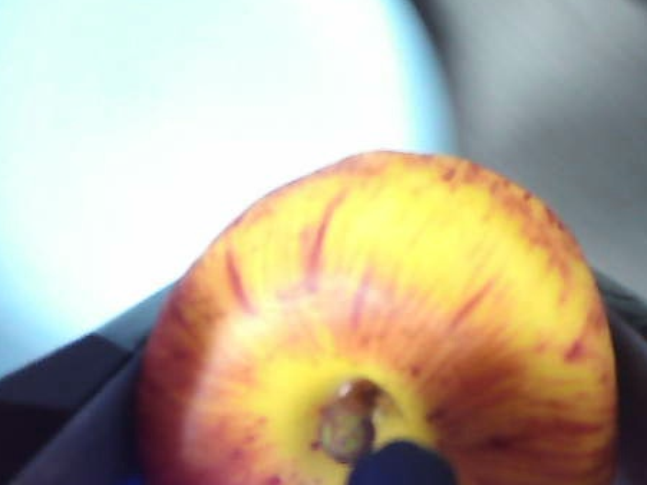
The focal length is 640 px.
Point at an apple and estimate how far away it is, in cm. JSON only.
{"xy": [380, 330], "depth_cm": 7.9}
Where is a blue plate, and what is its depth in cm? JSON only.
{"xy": [138, 82], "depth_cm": 23.4}
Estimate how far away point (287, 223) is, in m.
0.086
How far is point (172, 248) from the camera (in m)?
0.224
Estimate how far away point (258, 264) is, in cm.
8.4
